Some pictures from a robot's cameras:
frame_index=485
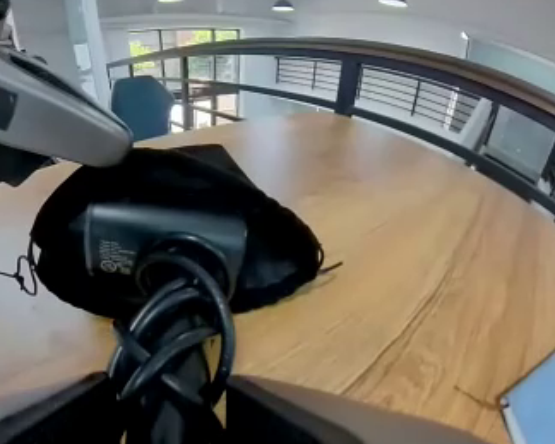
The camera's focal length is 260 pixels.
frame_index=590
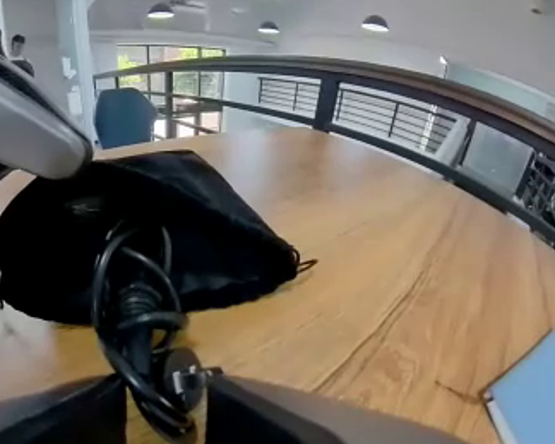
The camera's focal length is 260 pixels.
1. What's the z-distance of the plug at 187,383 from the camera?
88 millimeters
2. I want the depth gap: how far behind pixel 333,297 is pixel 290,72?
788 millimeters
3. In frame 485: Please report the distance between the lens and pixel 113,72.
2828 millimeters
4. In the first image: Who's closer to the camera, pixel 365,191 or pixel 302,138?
pixel 365,191
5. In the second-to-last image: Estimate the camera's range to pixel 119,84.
1252 millimeters
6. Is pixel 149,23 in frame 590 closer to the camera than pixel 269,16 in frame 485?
yes
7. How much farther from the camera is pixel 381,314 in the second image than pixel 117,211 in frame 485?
91 millimeters
